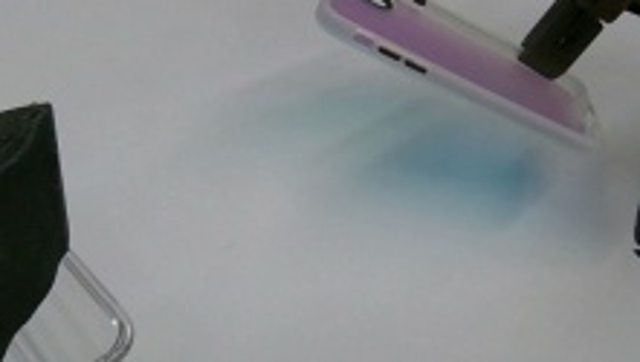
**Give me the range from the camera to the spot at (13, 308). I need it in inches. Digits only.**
3.2

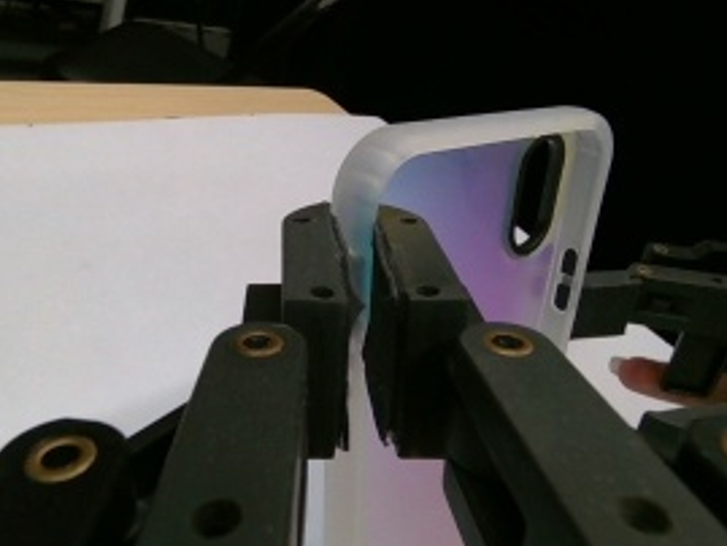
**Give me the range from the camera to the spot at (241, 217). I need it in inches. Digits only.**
16.3

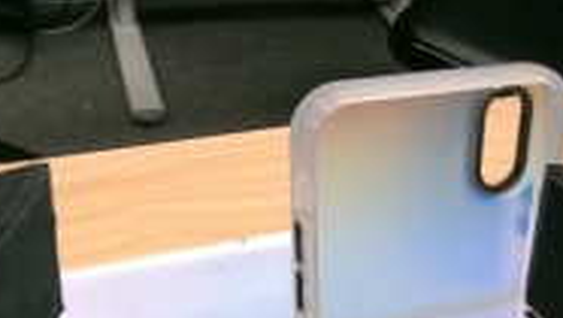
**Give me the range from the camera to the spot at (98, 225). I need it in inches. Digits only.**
12.4

